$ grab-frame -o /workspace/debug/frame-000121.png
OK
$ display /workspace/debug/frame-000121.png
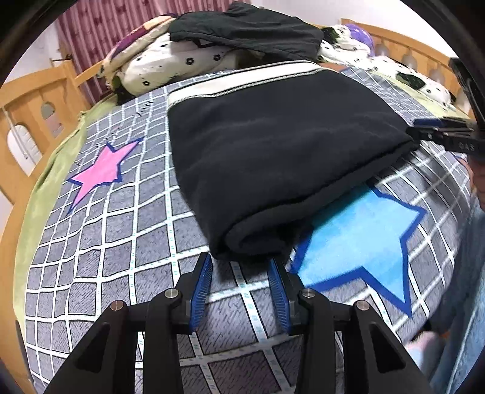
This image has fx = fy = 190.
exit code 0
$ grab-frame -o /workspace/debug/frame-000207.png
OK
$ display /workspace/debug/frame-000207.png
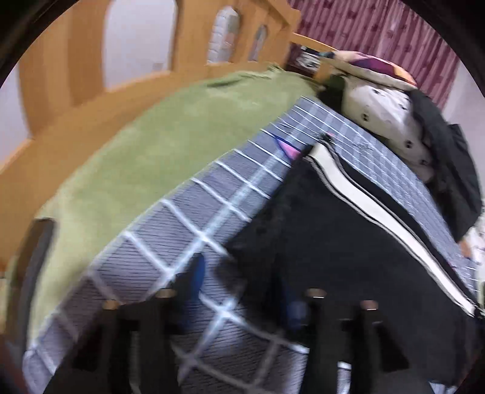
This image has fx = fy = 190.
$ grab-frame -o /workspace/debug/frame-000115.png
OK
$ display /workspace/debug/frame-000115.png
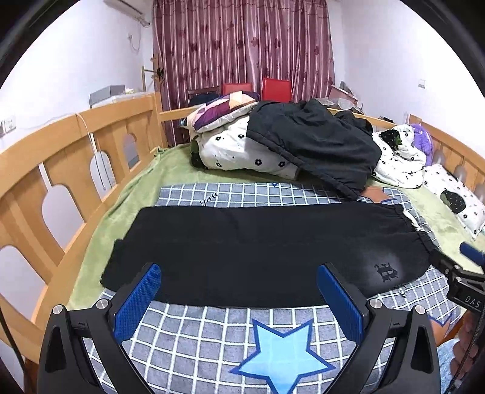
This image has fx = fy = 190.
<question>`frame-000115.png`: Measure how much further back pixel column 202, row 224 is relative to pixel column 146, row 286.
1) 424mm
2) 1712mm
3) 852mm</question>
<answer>1</answer>
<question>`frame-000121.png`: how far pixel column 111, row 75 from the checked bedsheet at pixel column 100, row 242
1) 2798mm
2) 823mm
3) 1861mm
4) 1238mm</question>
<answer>2</answer>
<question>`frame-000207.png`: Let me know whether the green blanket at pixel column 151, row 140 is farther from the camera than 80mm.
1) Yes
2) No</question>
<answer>1</answer>
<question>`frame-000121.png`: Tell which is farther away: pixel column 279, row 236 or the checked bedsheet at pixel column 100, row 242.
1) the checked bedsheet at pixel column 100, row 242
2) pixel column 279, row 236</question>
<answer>1</answer>
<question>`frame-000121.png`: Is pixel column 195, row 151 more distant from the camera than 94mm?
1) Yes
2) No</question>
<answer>1</answer>
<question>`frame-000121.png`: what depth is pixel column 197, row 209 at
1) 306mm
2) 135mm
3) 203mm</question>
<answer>2</answer>
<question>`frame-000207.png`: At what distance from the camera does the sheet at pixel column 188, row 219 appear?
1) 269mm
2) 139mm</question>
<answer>2</answer>
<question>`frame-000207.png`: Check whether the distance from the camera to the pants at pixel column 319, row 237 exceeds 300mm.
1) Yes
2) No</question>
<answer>2</answer>
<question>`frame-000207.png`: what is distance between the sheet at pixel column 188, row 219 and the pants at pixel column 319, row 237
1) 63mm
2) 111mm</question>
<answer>2</answer>
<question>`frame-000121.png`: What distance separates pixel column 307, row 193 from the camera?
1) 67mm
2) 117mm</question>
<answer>2</answer>
